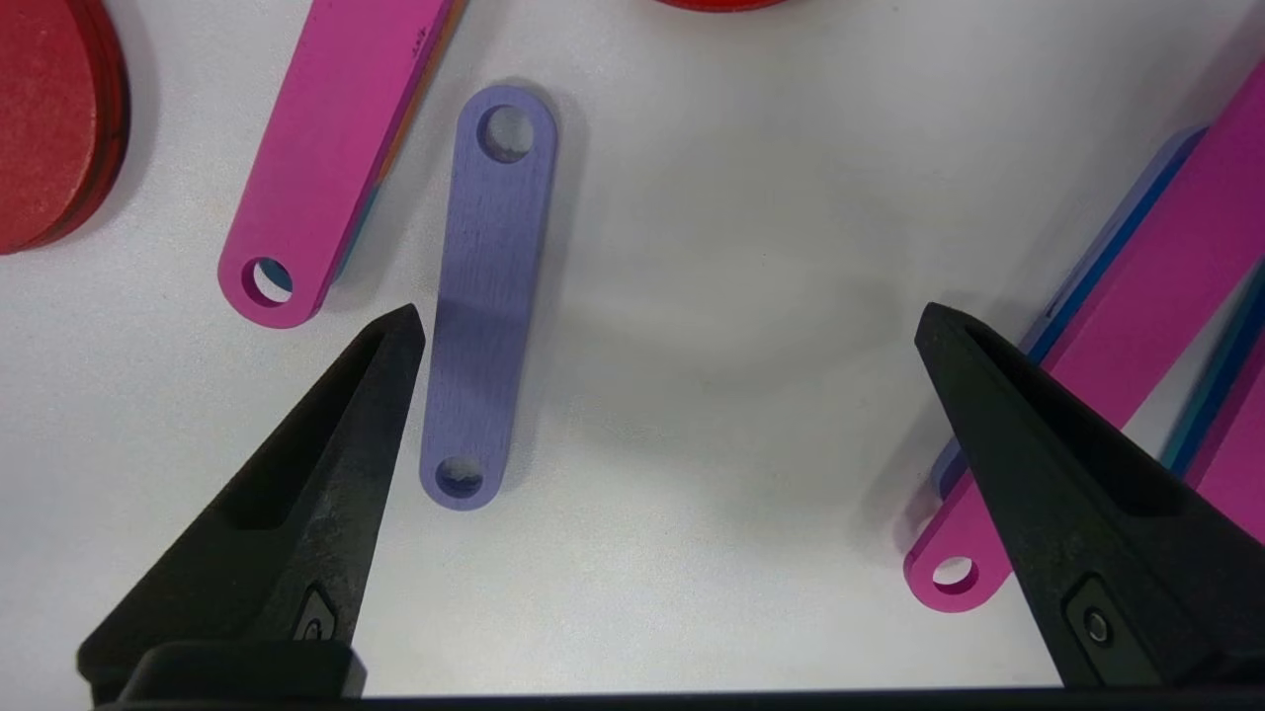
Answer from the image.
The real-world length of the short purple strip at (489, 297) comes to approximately 3.5 in.
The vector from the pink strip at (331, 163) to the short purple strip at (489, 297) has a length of 1.5 in.
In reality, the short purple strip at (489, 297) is 0.7 in wide.
